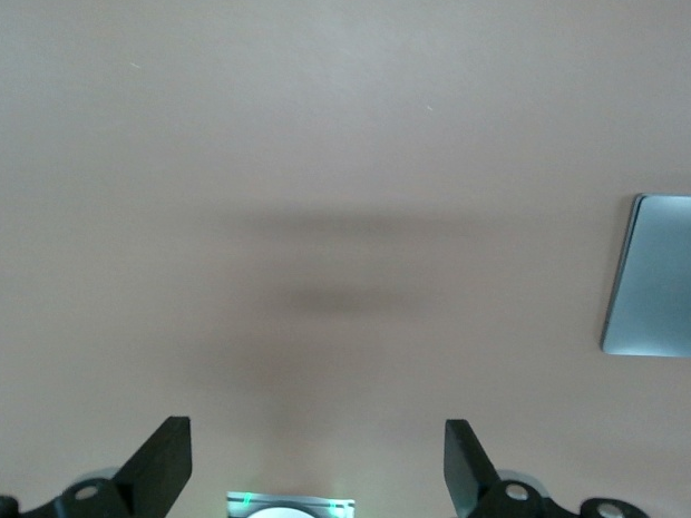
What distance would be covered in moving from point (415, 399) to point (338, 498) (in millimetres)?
209

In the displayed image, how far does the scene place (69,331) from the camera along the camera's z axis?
0.575 m

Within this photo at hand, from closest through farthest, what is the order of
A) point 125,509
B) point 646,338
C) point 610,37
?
1. point 125,509
2. point 610,37
3. point 646,338

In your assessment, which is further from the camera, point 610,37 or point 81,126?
point 81,126

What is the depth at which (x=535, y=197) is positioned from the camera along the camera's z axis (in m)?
0.507

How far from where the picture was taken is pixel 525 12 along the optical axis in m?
0.450

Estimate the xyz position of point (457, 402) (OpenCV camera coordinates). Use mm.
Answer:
(155, 199, 592)

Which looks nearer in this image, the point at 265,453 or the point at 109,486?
the point at 109,486

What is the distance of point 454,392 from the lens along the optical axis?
587mm

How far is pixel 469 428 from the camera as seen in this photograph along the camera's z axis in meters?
0.137

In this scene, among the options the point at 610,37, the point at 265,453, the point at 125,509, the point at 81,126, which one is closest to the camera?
the point at 125,509

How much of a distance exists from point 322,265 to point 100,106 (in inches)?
12.28

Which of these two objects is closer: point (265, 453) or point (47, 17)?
point (47, 17)

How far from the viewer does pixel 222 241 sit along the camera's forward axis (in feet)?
1.745

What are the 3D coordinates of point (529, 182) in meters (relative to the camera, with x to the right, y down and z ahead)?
(0.215, -0.090, 0.502)

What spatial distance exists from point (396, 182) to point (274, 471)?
457mm

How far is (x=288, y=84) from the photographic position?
477 mm

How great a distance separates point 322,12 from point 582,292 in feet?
1.475

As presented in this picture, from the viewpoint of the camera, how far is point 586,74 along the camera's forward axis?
1.528 feet

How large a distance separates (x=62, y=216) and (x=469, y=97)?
50.3 cm

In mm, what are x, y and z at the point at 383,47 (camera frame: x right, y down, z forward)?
(41, -227, 463)

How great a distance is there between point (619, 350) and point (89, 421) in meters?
0.739

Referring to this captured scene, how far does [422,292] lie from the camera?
1.789 feet
